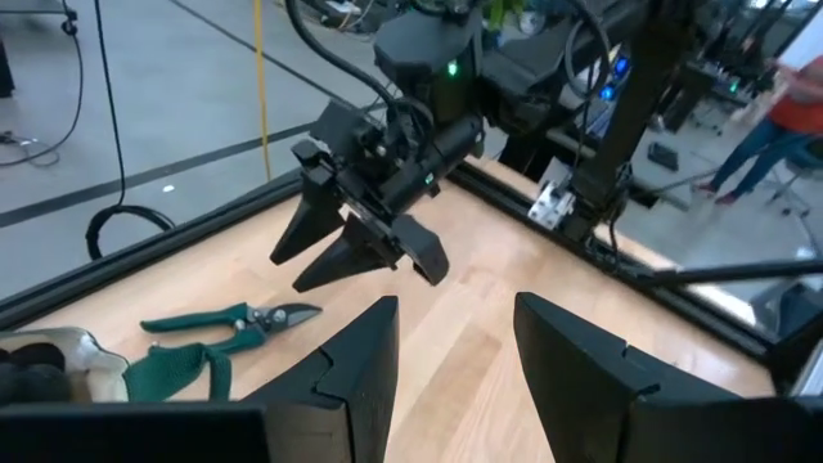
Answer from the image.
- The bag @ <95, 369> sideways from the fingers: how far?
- 17.9 cm to the left.
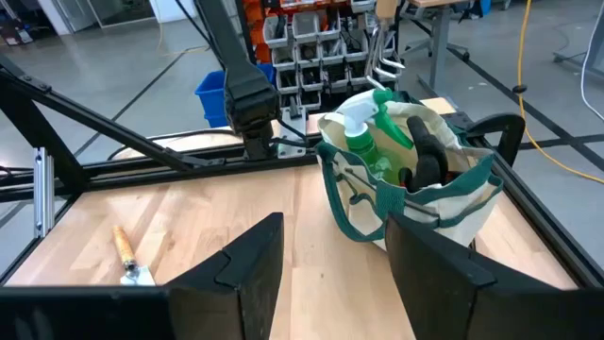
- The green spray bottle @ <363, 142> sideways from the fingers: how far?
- 5.8 cm to the right.
